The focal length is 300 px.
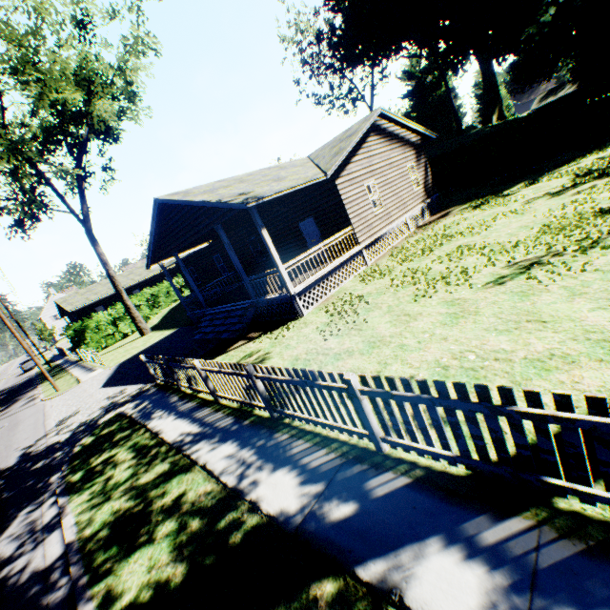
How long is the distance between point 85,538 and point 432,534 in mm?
5630

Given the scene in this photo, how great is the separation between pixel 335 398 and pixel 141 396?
9.12 m

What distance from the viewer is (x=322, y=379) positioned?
444 cm

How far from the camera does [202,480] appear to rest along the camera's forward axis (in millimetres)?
5184

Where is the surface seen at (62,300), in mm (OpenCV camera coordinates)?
(-32533, -575, 40906)

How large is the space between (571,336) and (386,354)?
10.1 ft

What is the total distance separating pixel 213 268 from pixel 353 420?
21.9 metres

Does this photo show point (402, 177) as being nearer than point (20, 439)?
No

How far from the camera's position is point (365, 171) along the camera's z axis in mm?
15336

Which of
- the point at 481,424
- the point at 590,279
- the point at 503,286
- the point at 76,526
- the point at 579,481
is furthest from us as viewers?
the point at 503,286

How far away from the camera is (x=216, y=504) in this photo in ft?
14.9

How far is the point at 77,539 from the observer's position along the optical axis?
516 cm

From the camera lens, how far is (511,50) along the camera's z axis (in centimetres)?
4128

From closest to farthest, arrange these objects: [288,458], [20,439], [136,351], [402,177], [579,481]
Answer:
[579,481] < [288,458] < [20,439] < [402,177] < [136,351]

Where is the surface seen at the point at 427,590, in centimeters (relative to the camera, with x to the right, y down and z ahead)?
(105, 244, 261)

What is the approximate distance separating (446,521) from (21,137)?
25.5m

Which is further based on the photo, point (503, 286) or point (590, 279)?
point (503, 286)

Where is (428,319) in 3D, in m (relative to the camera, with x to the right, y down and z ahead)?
(2.92, 0.35, 7.22)

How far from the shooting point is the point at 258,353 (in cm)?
1010

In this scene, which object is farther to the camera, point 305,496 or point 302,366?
point 302,366

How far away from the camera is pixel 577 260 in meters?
6.73

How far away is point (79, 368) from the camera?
24281mm

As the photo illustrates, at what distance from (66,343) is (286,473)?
85.8 meters
